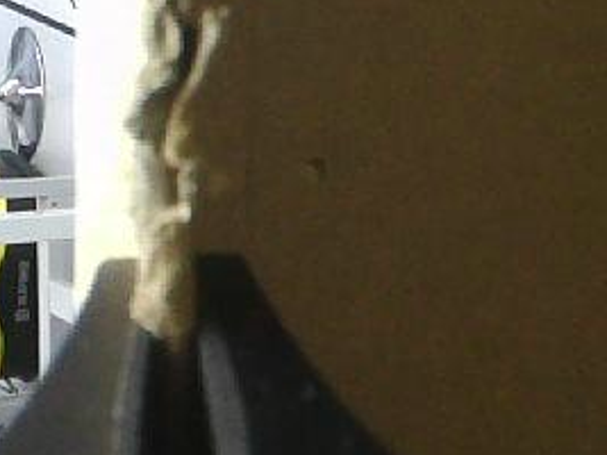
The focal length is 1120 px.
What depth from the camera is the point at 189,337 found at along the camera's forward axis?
0.104 m

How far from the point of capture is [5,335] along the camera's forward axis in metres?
3.189

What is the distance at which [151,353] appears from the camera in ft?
0.322

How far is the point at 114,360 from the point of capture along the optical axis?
95 millimetres

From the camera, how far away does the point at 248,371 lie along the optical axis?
0.094 m

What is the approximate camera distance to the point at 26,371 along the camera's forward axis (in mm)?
3139

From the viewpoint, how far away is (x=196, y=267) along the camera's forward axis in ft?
0.366

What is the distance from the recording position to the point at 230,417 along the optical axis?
88 millimetres

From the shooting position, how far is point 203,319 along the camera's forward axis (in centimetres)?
10.3
